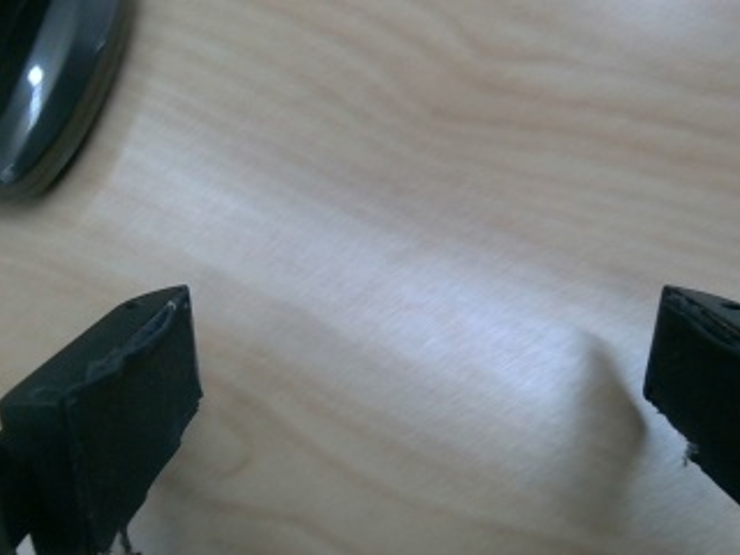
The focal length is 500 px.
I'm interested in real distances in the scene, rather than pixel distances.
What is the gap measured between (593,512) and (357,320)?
2.41 inches

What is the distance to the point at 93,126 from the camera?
5.33 inches

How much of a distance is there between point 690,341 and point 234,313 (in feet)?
0.29

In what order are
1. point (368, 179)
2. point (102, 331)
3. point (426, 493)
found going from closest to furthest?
point (102, 331) < point (426, 493) < point (368, 179)

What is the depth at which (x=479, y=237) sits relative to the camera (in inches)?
4.70

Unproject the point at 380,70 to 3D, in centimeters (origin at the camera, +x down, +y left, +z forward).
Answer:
(-5.7, -0.3, 13.9)

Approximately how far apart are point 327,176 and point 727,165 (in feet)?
0.33

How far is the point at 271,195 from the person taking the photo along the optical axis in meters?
0.13

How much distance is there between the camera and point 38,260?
12.1 centimetres

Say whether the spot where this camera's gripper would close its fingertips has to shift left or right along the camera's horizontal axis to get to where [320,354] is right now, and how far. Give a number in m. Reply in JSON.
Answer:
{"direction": "left", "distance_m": 0.021}

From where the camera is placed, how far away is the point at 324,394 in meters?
0.11

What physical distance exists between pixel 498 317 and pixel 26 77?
0.409ft

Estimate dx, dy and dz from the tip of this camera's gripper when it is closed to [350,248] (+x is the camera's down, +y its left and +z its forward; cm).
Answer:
(-1.3, 1.5, 0.7)

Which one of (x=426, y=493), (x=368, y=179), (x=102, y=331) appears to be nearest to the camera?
(x=102, y=331)

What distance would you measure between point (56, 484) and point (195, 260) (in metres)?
0.07

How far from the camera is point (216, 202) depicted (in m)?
0.12

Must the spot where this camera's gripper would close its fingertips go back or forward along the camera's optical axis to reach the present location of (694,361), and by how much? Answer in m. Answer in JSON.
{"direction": "back", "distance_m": 0.037}

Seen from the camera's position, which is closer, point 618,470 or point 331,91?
point 618,470

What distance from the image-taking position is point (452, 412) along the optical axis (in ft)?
0.34

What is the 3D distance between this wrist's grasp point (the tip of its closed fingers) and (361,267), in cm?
1.6

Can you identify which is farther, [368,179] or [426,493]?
[368,179]

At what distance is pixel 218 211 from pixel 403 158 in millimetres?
48

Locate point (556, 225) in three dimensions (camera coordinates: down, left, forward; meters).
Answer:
(-0.012, -0.045, 0.120)

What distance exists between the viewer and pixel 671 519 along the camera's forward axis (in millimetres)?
97

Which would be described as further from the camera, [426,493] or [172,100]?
[172,100]

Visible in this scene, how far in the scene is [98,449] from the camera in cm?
6.1

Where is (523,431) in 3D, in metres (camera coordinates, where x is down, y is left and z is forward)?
(0.032, -0.032, 0.103)
